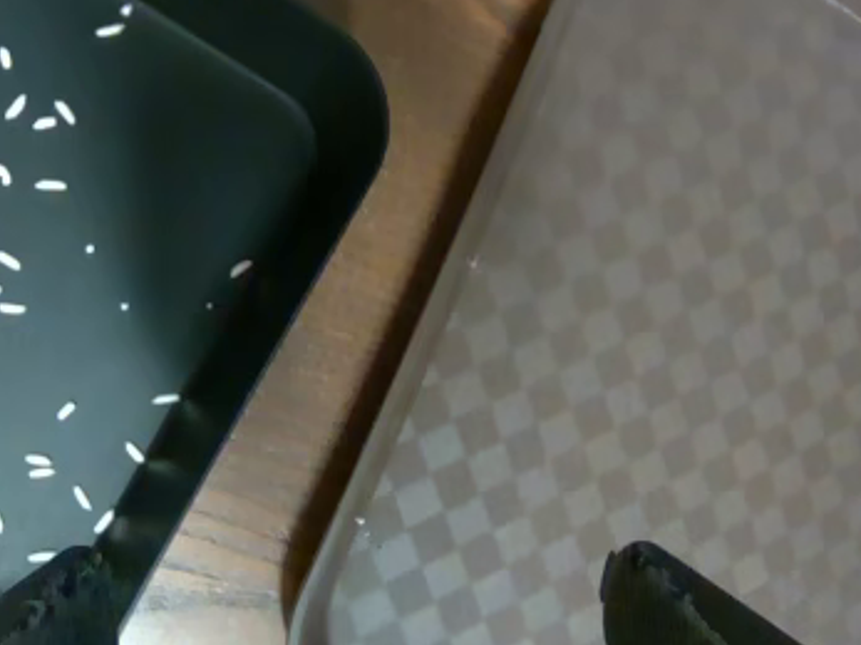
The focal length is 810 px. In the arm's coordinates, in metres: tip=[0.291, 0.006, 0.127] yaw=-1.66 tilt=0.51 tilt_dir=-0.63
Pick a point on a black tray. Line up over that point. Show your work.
Black tray: pixel (217, 162)
Where the gripper would land: (236, 437)
Error right in the picture ~ -0.001 m
Error up in the picture ~ 0.068 m
Picture right, in the arm's axes = (cos(yaw), sin(yaw)) = (cos(-1.66), sin(-1.66)) = (-0.089, -0.996)
Picture up, in the arm's axes = (-sin(yaw), cos(yaw)) = (0.996, -0.089)
Move = error right * picture right + error up * picture up = -0.001 * (-0.089, -0.996) + 0.068 * (0.996, -0.089) = (0.068, -0.005) m
New position = tip + move = (0.291, 0.006) + (0.068, -0.005) = (0.359, 0.001) m
Distance to move = sqrt(0.068**2 + (-0.005)**2) = 0.068 m
Already lined up (within 0.02 m)? 0.068 >= 0.02, so no
